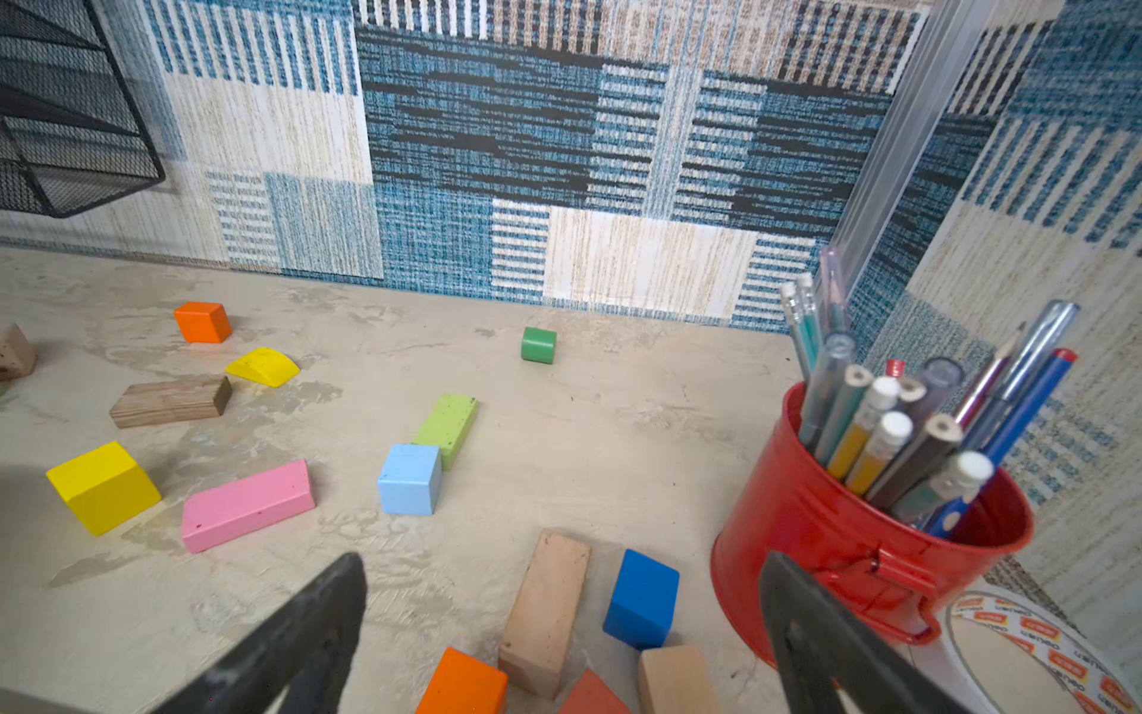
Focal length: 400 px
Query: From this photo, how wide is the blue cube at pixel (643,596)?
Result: 3.0 cm
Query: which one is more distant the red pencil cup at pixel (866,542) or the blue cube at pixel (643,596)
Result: the blue cube
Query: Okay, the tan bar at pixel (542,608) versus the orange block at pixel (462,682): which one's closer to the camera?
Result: the orange block
